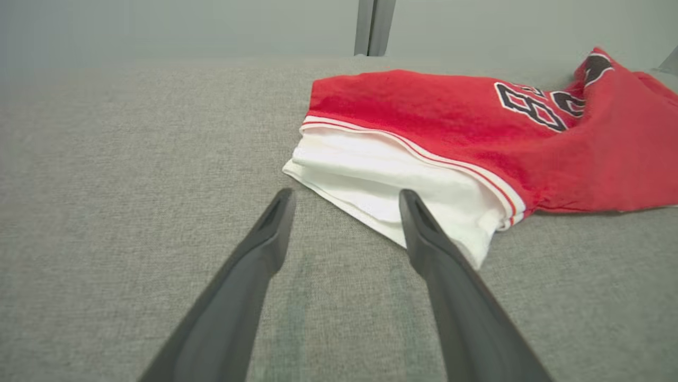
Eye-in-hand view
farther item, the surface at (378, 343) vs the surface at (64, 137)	The surface at (64, 137).
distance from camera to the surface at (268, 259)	78 mm.
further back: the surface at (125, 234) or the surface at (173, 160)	The surface at (173, 160).
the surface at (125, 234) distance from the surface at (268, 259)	119 mm.
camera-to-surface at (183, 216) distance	152 mm.
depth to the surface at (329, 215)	158 mm.
